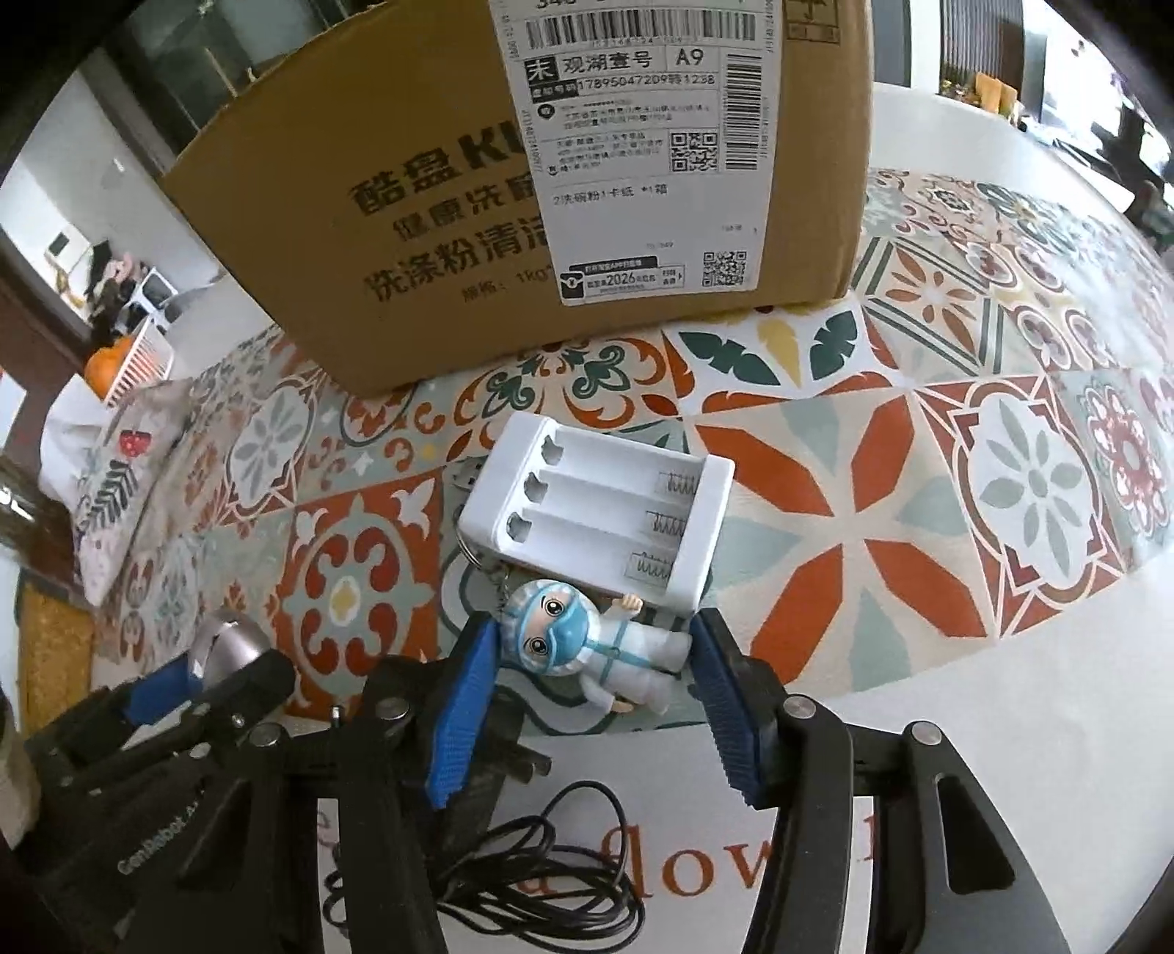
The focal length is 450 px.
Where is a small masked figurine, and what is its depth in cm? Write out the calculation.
Location: (552, 630)
Edge pixels: (510, 599), (675, 678)
Apparent size = √((675 - 510)² + (678 - 599)²) = 183 px
Physical size ≈ 4.8 cm
Depth = focal length · physical size / apparent size = 450 · 4.8 / 183 = 11.8 cm
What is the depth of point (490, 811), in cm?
11.5
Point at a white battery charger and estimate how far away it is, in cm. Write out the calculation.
Location: (601, 511)
Edge pixels: (479, 474), (716, 539)
Apparent size = √((716 - 479)² + (539 - 474)²) = 246 px
Physical size ≈ 7.3 cm
Depth = focal length · physical size / apparent size = 450 · 7.3 / 246 = 13.4 cm
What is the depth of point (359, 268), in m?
0.131
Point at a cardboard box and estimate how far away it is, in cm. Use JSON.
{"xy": [352, 164], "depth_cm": 9.4}
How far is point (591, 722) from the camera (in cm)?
12.2
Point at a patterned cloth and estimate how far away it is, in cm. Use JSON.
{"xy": [952, 445], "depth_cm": 12.5}
